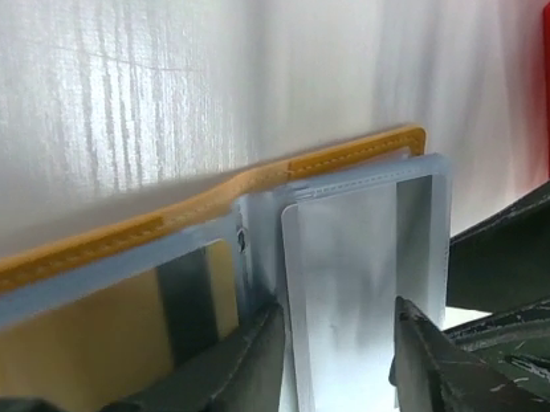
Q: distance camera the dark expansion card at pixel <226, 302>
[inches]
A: I can't tell, because I don't see any dark expansion card.
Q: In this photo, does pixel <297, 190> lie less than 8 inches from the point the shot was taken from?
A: yes
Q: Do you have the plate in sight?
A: no
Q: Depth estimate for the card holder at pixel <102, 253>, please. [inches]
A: roughly 4.5 inches
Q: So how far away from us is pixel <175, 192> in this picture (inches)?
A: roughly 4.9 inches
